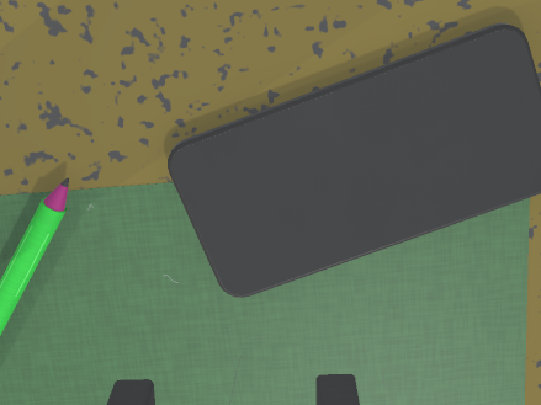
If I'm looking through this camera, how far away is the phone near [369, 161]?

12.3 inches.

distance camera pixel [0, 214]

13.0 inches.

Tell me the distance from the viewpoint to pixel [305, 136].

12.2 inches.

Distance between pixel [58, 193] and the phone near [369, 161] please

5.2 inches.

